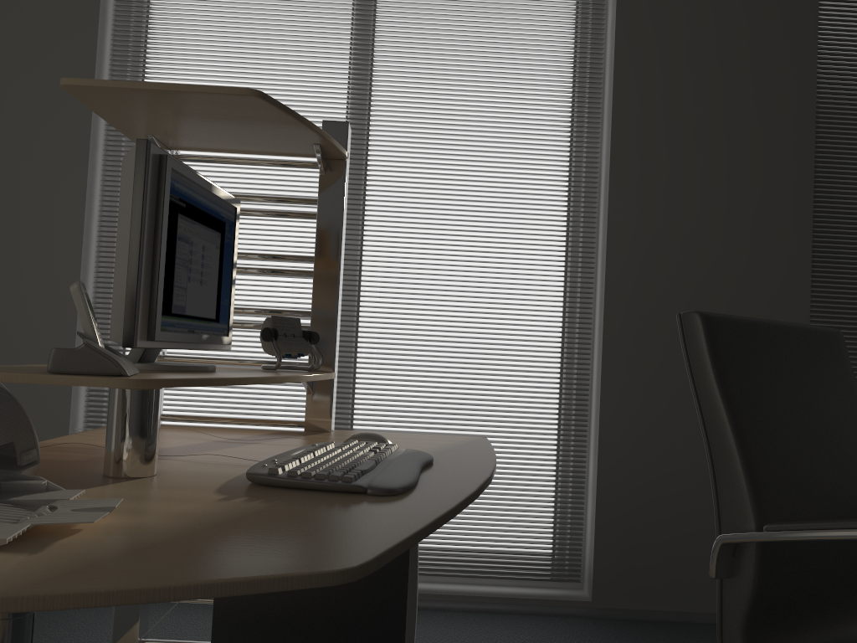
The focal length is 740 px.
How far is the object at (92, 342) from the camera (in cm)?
121.8
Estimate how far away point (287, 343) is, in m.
1.828
